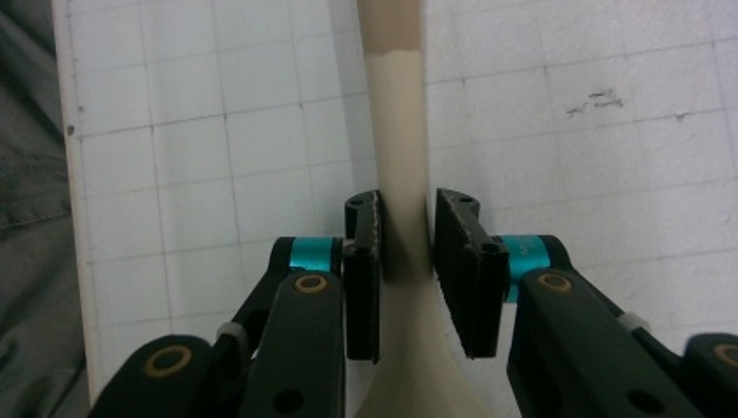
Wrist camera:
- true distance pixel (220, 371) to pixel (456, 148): 8.4 cm
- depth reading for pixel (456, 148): 11.1 cm
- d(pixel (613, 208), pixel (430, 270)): 5.9 cm
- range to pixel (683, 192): 10.7 cm
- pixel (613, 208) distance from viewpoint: 10.8 cm
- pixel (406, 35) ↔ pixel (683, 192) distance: 9.0 cm
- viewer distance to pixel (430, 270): 9.2 cm
